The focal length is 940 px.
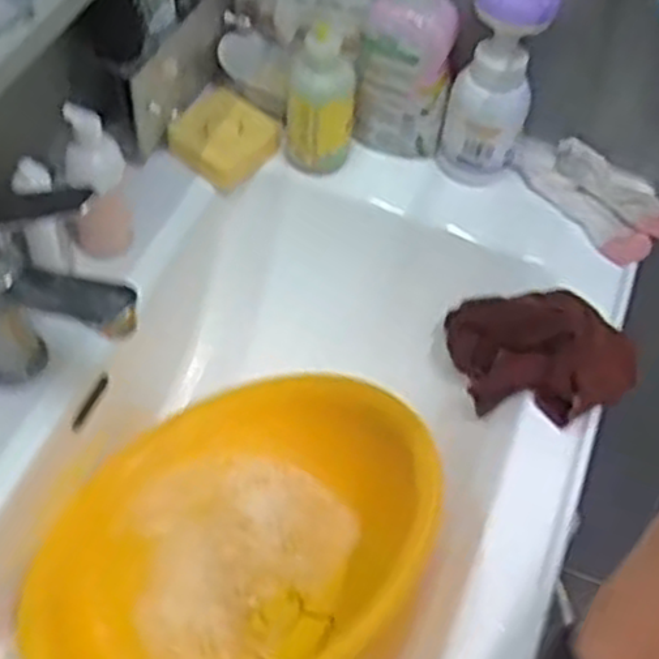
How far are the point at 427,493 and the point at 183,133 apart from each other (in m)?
0.402

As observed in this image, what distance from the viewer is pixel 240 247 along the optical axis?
37.26 inches

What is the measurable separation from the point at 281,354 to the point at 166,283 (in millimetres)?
140

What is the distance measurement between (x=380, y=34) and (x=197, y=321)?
1.168ft

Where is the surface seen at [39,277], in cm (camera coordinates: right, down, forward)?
(-19.3, -3.5, 62.4)

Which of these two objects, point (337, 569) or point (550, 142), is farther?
point (550, 142)

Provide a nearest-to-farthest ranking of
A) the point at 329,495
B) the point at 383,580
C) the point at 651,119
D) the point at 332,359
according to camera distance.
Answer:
the point at 383,580, the point at 329,495, the point at 651,119, the point at 332,359

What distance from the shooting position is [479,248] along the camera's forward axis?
867mm

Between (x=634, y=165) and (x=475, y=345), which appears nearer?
(x=475, y=345)

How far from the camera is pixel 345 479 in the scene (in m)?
0.765

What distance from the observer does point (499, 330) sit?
0.792 meters

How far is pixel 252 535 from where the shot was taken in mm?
777

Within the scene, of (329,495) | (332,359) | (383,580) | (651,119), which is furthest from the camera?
(332,359)

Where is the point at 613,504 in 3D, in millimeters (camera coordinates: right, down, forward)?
(422, 259, 1424)

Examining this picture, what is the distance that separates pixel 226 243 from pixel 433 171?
0.220m

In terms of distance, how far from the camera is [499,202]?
86.7 cm

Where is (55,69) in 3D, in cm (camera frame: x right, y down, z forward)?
(-22.3, -21.1, 75.6)

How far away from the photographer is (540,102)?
2.841 ft

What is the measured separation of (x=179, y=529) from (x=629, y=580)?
399mm

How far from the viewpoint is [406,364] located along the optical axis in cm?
95.9

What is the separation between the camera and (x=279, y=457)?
2.624 feet

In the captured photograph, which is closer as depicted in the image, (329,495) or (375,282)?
(329,495)

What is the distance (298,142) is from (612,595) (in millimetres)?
495
